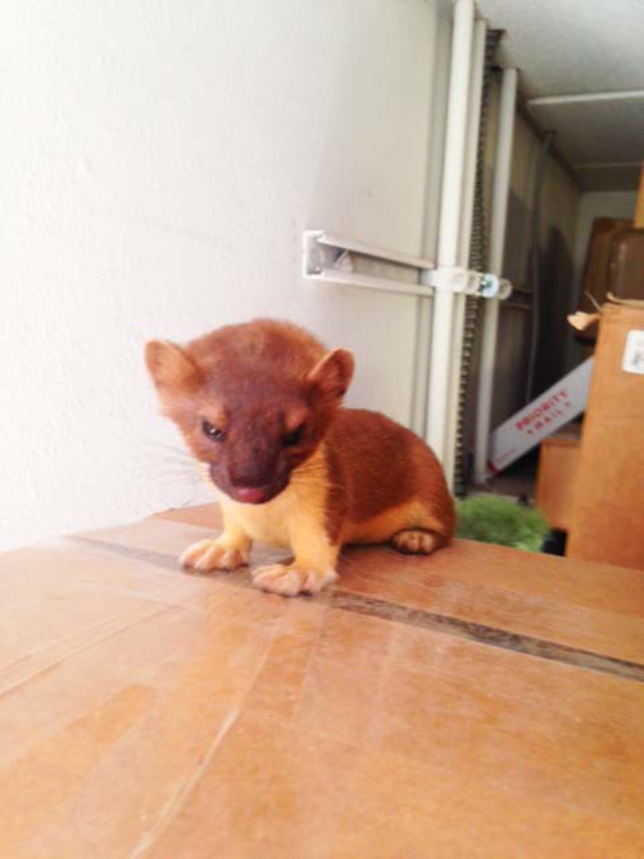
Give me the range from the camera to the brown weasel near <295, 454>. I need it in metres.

0.21 metres, roughly.

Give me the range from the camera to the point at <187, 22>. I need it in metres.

0.29 metres, roughly.

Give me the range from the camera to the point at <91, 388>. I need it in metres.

0.27 metres, roughly.

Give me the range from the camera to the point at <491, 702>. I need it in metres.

0.17 metres, roughly.

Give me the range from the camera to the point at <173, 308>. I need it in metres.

0.30 metres, roughly.

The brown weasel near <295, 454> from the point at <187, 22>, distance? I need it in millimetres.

It comes to 162 millimetres.

